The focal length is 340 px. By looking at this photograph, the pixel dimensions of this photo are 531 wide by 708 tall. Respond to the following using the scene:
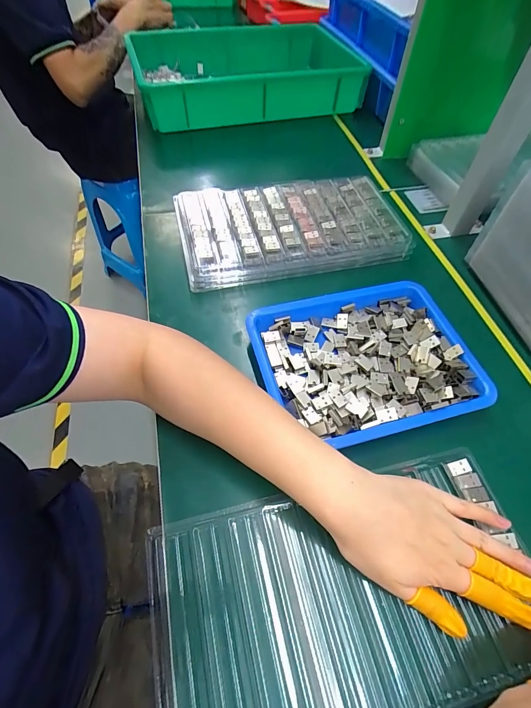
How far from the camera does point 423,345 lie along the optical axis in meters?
0.358

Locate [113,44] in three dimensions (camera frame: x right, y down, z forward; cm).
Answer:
(-36.9, -74.6, 89.5)

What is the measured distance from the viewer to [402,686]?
210 millimetres

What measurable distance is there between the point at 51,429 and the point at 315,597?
3.696 ft

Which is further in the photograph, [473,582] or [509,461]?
[509,461]

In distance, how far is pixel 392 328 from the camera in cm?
37.3

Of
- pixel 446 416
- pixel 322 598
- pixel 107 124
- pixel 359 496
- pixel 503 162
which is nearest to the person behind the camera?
pixel 359 496

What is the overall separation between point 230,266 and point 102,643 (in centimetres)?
44.5

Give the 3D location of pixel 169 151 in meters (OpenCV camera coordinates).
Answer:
(-0.198, -0.418, 0.746)

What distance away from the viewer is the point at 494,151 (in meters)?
0.403

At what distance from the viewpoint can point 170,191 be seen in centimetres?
55.3

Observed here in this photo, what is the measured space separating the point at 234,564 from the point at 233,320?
0.253 meters

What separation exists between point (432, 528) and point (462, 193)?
1.442 feet

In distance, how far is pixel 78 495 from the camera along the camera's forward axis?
0.407 m

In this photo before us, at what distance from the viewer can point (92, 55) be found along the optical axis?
83.9 cm

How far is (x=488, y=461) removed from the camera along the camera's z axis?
1.021ft

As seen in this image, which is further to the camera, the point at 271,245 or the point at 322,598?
the point at 271,245

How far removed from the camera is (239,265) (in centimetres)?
42.3

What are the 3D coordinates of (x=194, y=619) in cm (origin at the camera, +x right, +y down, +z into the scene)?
(-5.2, 19.7, 23.6)

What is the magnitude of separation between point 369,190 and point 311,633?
0.539 m

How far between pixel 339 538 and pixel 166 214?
488mm

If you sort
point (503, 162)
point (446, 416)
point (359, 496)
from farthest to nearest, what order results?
point (503, 162) > point (446, 416) > point (359, 496)

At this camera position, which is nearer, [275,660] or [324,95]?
[275,660]
